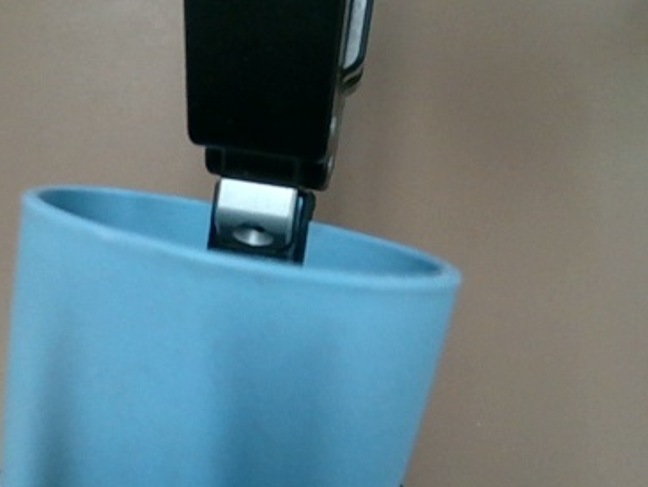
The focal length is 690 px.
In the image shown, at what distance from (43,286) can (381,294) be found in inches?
2.77

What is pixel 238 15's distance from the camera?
149 mm

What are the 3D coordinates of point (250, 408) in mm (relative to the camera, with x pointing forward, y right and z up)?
(140, -15, -34)

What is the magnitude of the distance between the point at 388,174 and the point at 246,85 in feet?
1.495

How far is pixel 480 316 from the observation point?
0.579m

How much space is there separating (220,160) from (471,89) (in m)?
0.492

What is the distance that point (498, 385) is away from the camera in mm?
560

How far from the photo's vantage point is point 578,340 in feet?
1.945

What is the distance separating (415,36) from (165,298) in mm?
595

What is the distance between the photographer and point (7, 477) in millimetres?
155

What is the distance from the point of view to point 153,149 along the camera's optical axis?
0.558m

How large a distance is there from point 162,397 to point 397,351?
2.02 inches

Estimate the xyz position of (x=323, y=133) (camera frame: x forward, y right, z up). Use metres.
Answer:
(0.165, -0.001, 0.026)

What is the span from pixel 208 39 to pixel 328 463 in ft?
0.321

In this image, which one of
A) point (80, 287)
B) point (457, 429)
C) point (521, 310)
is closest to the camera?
point (80, 287)

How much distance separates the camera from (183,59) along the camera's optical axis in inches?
23.58

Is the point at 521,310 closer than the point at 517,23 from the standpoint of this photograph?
Yes

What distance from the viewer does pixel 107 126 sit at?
0.555 metres

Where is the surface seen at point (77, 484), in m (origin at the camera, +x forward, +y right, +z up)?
(0.143, -0.053, -0.052)

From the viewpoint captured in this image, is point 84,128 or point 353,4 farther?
point 84,128

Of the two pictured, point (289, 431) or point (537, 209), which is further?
point (537, 209)

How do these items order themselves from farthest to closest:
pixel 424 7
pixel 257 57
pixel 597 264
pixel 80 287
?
pixel 424 7 → pixel 597 264 → pixel 257 57 → pixel 80 287

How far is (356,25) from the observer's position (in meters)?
0.178
